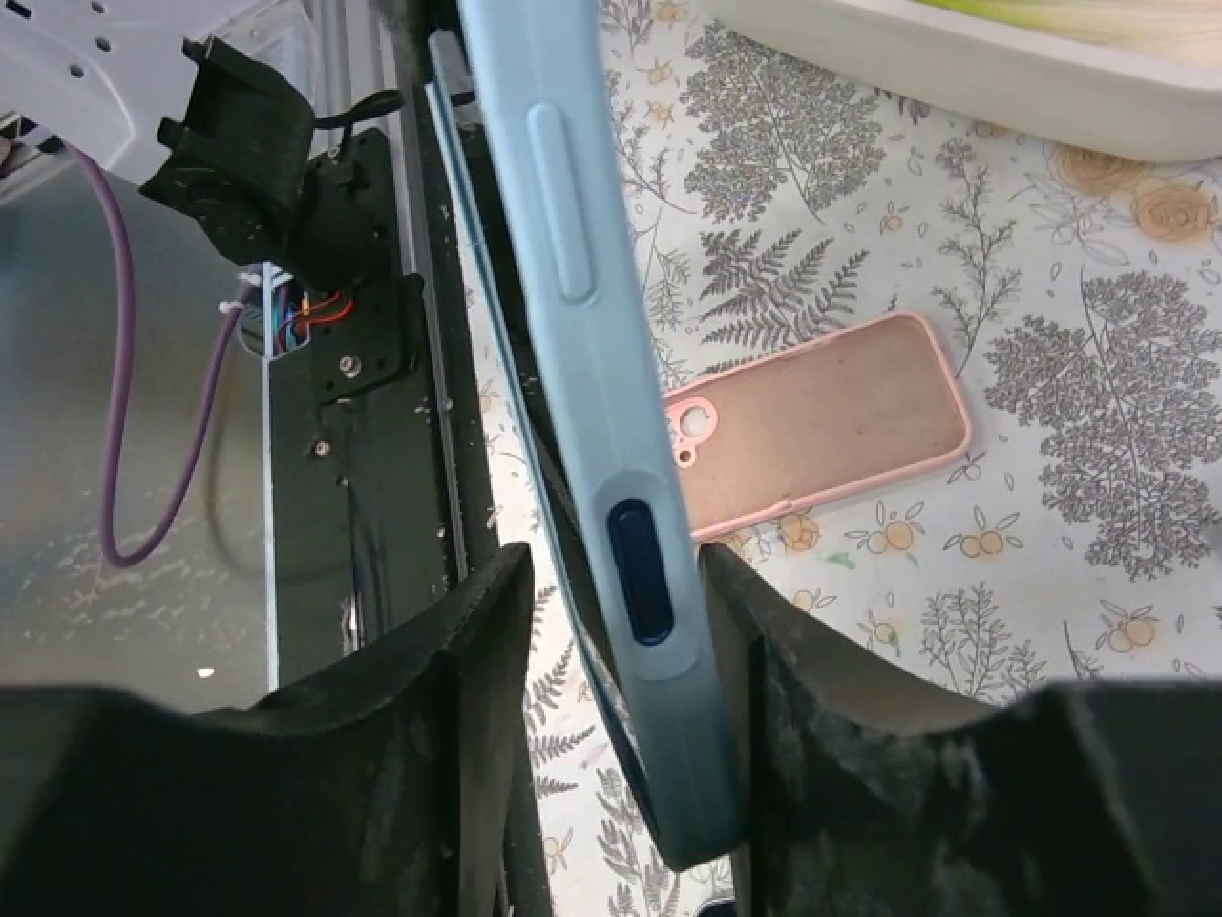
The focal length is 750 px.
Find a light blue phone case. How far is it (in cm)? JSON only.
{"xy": [537, 67], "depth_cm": 6.8}
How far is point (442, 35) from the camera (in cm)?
9.7
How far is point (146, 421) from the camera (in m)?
0.543
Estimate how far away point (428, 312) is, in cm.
47.2
